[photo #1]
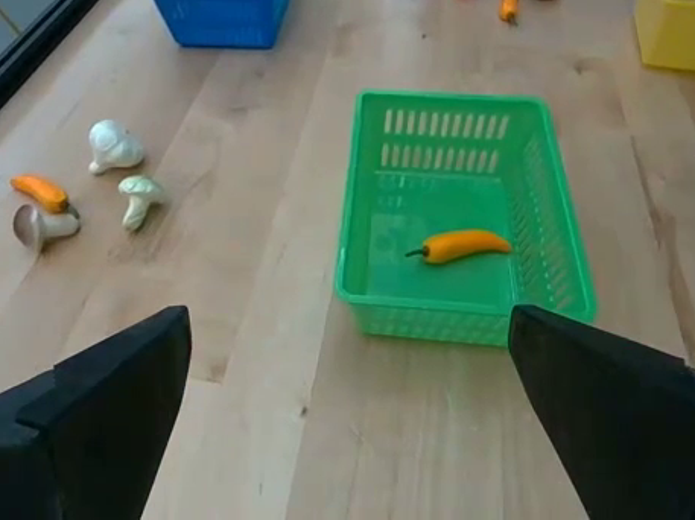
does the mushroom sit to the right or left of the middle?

left

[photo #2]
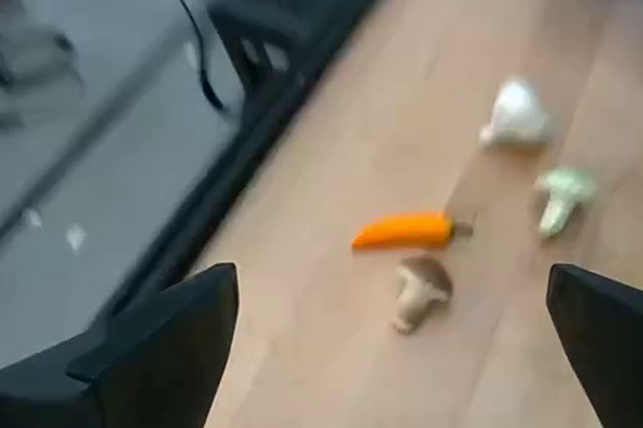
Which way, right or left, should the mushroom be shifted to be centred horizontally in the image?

left

